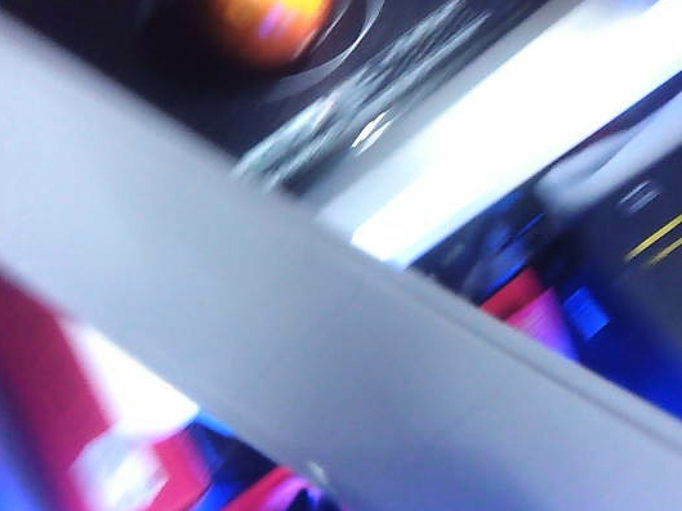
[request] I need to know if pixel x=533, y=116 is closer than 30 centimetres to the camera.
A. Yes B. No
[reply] B
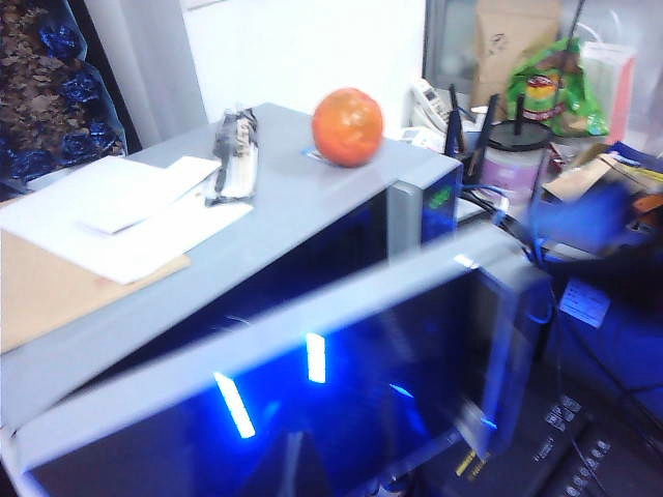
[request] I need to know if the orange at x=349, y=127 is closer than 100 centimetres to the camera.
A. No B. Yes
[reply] B
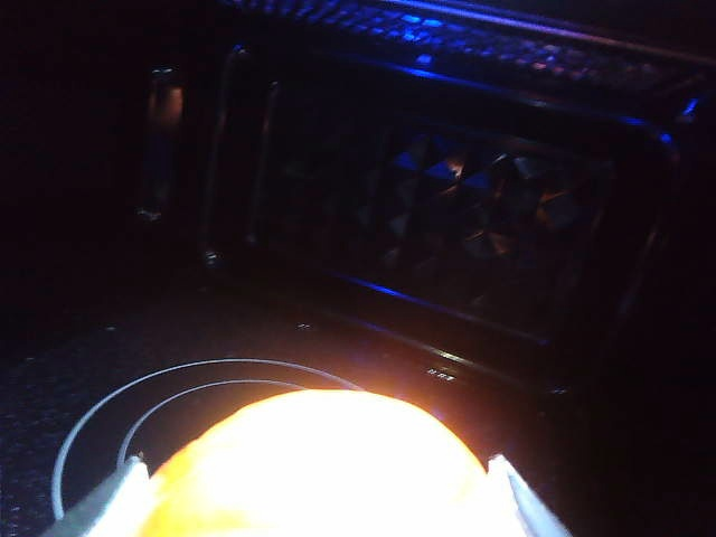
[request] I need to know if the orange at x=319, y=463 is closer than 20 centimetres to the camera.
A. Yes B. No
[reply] A
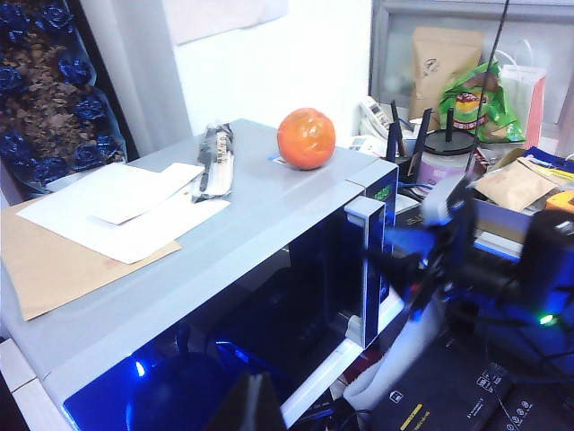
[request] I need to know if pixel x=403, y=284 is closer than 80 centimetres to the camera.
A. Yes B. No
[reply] A
